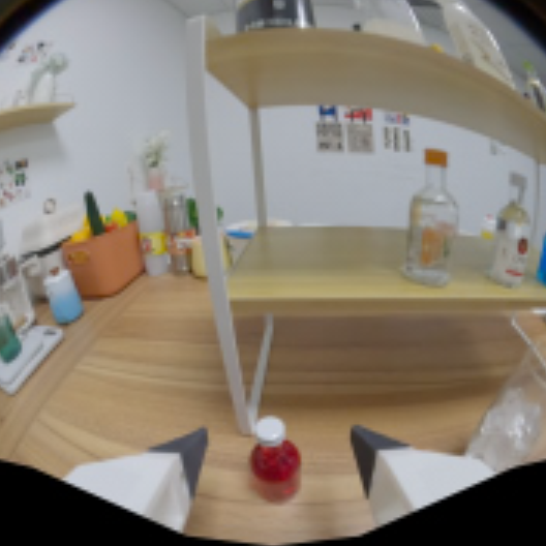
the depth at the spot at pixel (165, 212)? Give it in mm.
The camera is 586 mm from the spot at pixel (165, 212).
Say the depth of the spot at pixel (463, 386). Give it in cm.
Depth: 25.7 cm.
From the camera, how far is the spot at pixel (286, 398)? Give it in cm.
That's 28.1 cm.
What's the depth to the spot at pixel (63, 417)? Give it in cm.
Close to 23.4 cm.
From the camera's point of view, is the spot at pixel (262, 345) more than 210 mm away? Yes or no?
yes
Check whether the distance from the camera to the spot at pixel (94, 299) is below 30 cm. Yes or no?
no
